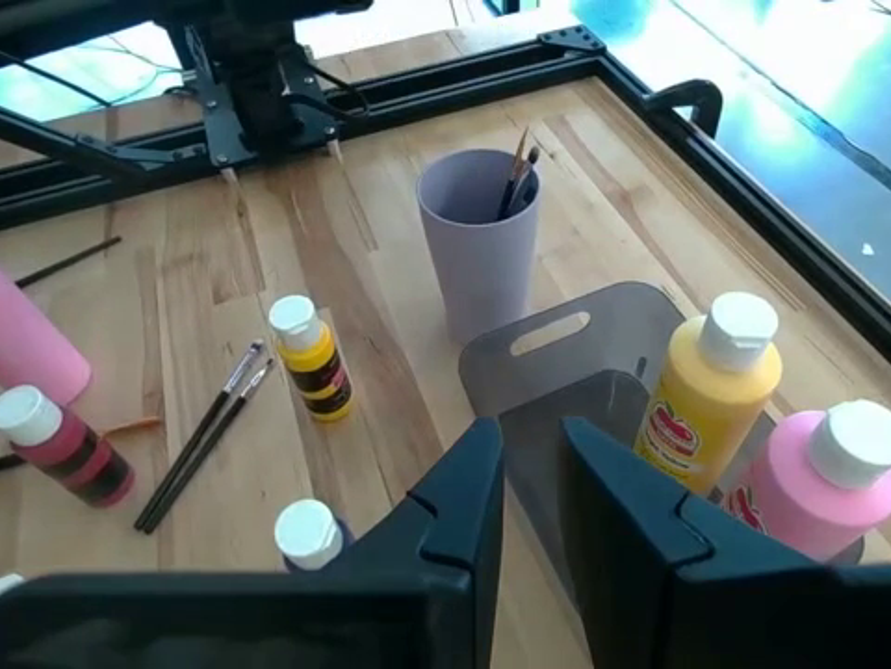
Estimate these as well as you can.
If this photo were flipped upside down, would the purple cup appear below the yellow bottle at pixel (721, 372)?
Answer: yes
If the image is turned a quarter turn counterclockwise, does the yellow bottle at pixel (721, 372) end up higher or lower than the purple cup?
Answer: higher
Taking horizontal pixel position as a number rising toward the right, does the purple cup score higher than the yellow bottle at pixel (721, 372)?
Answer: no
Using the usual image convention with the origin at the top-left corner, which has a smaller row index: the yellow bottle at pixel (721, 372) or the purple cup?
Answer: the purple cup
